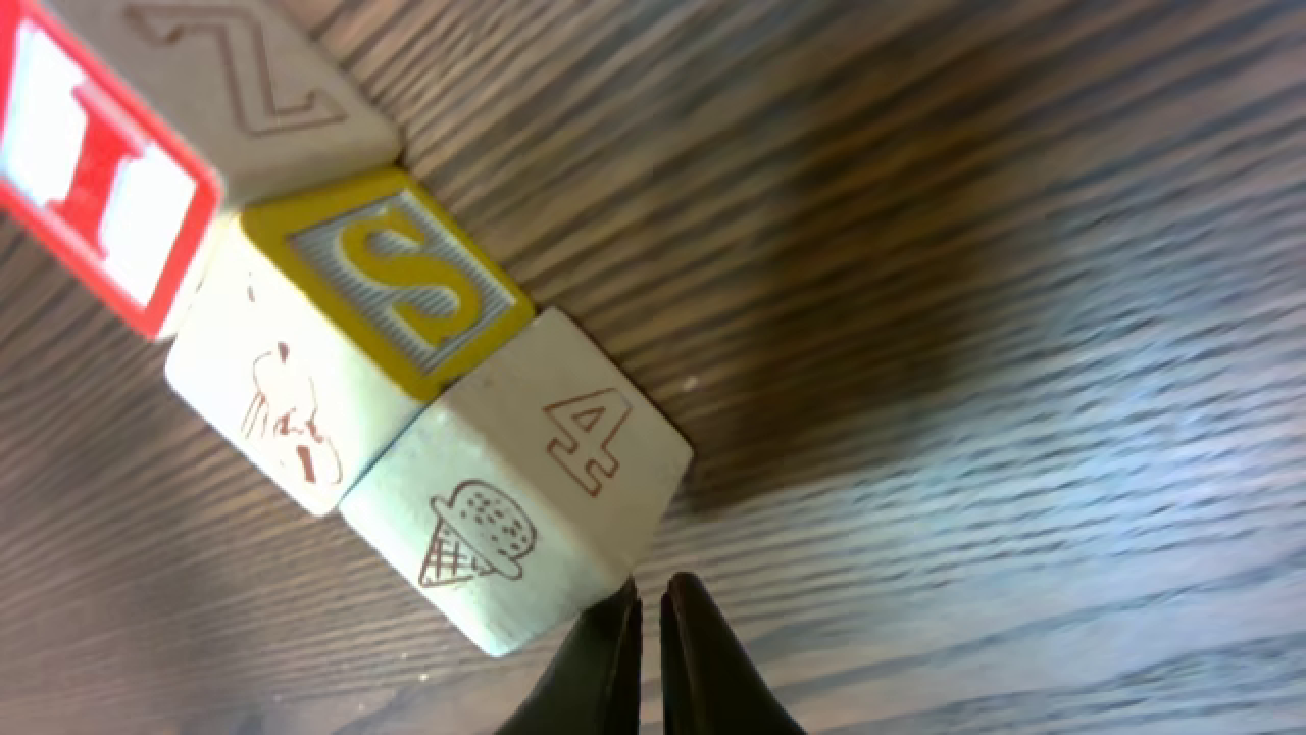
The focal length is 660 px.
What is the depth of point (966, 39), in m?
0.068
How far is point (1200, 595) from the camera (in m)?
0.086
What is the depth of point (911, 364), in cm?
8.5
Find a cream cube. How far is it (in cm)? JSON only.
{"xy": [511, 501], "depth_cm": 7.9}
